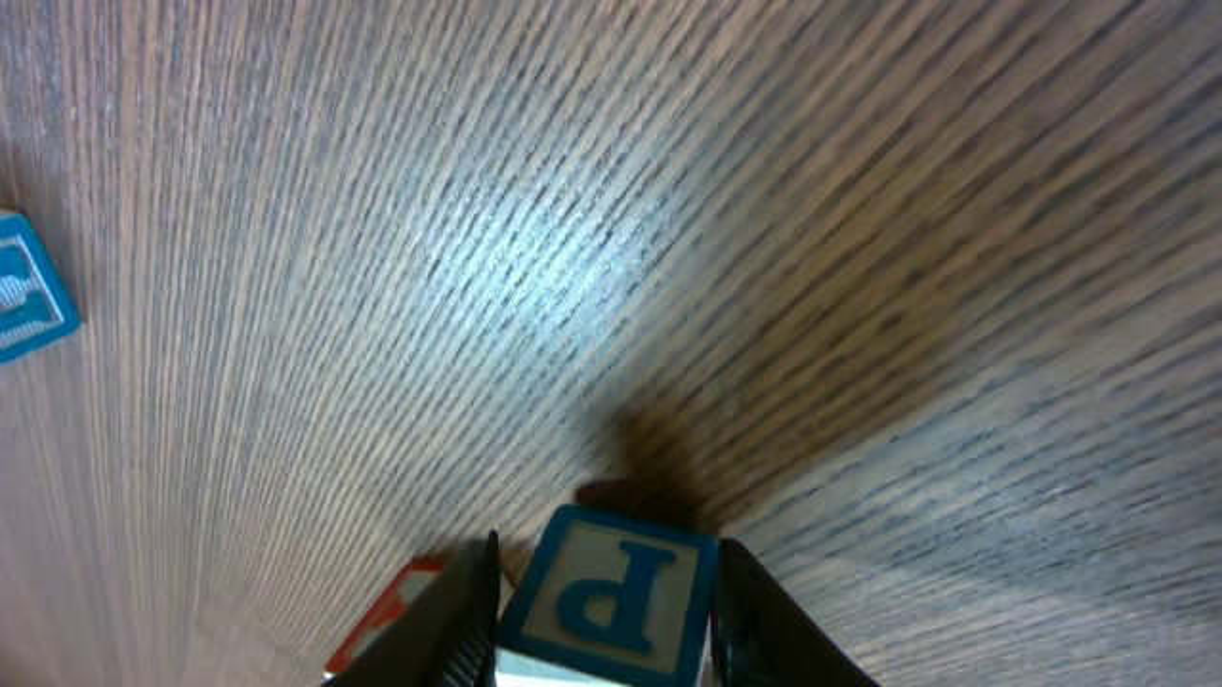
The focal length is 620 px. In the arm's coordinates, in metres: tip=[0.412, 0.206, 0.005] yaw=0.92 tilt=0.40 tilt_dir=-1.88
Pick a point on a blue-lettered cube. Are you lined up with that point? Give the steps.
Blue-lettered cube: at (613, 600)
Spot straight below the gripper: (603, 568)
Error right in the image ≈ 0.003 m
Error up in the image ≈ -0.002 m
Image right, in the arm's axes = (cos(yaw), sin(yaw)) = (cos(0.92), sin(0.92)) = (0.606, 0.796)
Image up, in the arm's axes = (-sin(yaw), cos(yaw)) = (-0.796, 0.606)
Move = error right × image right + error up × image up = 0.003 × (0.606, 0.796) + (-0.002) × (-0.796, 0.606) = (0.003, 0.001) m
Goal = tip + move = (0.412, 0.206) + (0.003, 0.001) = (0.415, 0.207) m
Distance to move = √(0.003² + 0.001²) = 0.003 m
Lined up (within 0.02 m)? 0.003 < 0.02, so yes
